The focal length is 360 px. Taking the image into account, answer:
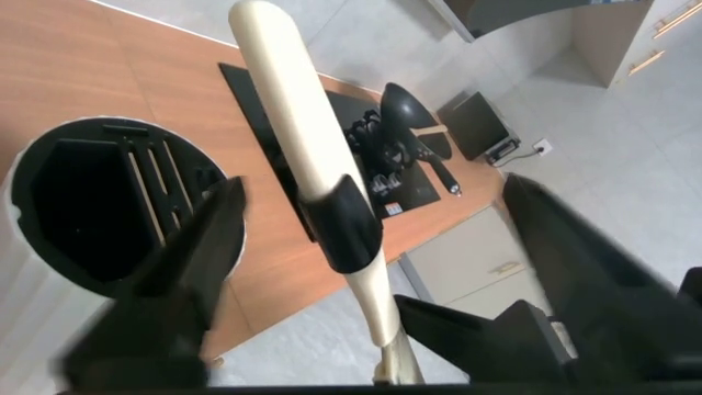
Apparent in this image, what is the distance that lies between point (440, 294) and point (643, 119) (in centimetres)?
140.2

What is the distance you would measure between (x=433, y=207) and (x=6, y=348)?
3.376 feet

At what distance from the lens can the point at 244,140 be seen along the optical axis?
2.060ft

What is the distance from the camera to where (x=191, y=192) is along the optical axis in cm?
24.9

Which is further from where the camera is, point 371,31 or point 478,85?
point 478,85

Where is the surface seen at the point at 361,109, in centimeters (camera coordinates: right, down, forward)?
(4.5, -29.9, 113.1)

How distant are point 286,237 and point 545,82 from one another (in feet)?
6.44

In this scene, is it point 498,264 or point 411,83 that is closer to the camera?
point 411,83

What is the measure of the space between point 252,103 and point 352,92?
21.23 inches

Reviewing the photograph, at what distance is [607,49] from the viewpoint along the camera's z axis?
4.635 ft

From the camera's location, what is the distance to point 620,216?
1810mm

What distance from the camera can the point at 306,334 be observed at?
153.4 centimetres

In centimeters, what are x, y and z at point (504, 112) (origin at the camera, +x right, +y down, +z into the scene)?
(93.3, -53.8, 208.3)

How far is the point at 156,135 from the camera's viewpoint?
0.25 metres

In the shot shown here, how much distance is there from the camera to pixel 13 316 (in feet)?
0.60

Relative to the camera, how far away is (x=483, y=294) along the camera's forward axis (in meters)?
2.04
